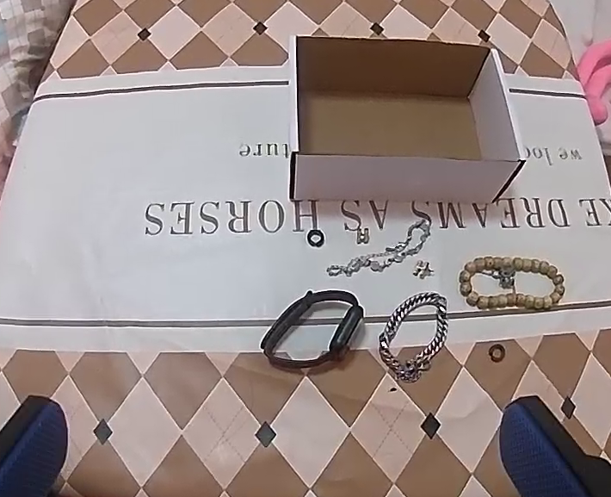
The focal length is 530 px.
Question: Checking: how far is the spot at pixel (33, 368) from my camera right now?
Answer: 364 mm

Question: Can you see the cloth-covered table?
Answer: yep

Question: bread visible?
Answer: nope

